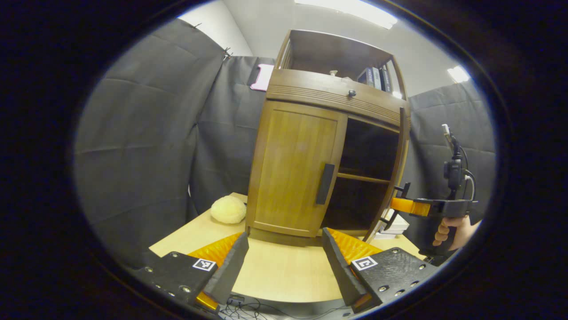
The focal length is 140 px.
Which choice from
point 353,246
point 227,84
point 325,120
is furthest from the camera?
point 227,84

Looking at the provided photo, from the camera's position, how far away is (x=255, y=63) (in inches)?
32.78

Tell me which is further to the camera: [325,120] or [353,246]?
[325,120]

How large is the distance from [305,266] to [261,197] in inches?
12.55

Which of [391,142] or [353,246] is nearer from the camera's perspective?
[353,246]

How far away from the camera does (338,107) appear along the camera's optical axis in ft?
1.241

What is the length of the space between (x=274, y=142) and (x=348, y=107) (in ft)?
0.860

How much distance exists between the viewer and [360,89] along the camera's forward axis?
1.174 feet

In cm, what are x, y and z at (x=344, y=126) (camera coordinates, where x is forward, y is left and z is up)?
(38.8, -18.4, 12.5)

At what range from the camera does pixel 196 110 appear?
0.736m

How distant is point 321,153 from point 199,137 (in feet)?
2.711

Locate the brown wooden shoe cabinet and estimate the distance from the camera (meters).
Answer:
(310, 146), 0.408 meters

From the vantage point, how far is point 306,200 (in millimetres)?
437

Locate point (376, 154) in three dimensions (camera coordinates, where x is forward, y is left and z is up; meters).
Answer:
(0.615, -0.481, 0.048)

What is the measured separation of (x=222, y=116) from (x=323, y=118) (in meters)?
0.692

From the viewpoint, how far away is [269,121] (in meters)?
0.406

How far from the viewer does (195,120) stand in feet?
2.441

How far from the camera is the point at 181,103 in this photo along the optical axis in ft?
1.977
